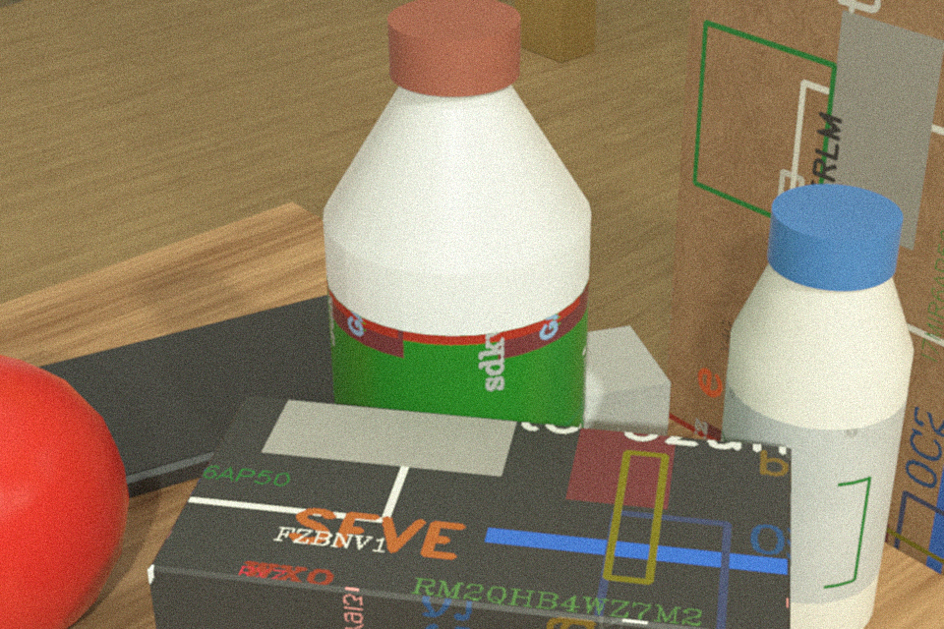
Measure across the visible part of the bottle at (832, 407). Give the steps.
Physical span ≈ 4.3 cm
Endpoints: (725, 397), (903, 415)
Span in pixels = √((903 − 725)² + (415 − 397)²) = 179 px
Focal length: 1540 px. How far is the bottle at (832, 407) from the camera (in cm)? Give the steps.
Distance = focal length × physical span / span in pixels = 1540 × 4.3 / 179 = 37.0 cm
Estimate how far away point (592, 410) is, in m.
0.443
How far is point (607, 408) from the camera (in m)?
0.444
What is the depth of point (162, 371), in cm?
50.1
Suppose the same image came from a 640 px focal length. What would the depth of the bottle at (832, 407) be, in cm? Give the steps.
Distance = focal length × physical span / span in pixels = 640 × 4.3 / 179 = 15.4 cm
